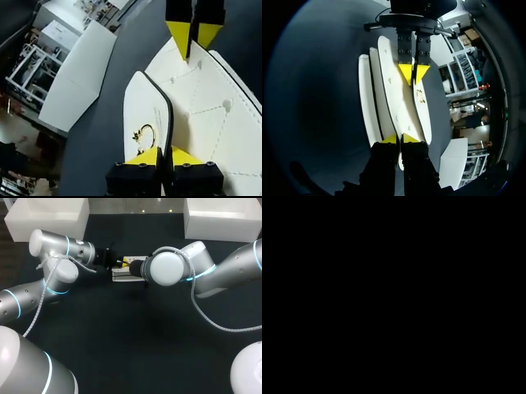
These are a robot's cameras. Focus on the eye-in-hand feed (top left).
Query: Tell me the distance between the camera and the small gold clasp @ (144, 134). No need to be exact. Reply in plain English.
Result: It's roughly 151 mm from the lens.
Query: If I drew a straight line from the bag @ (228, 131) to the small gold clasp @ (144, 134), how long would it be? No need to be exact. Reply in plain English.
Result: I get 80 mm.
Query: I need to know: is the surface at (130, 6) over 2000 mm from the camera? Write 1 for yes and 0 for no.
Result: 0
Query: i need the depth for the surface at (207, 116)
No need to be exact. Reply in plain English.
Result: 106 mm, roughly.
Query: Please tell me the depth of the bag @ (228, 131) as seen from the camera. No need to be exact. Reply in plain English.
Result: I'd estimate 86 mm.
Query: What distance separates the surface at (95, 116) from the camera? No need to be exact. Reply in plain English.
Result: Maybe 477 mm.
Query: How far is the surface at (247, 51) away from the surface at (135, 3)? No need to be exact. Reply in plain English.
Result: Close to 1112 mm.
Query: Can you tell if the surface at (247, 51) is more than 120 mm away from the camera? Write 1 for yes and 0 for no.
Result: 1
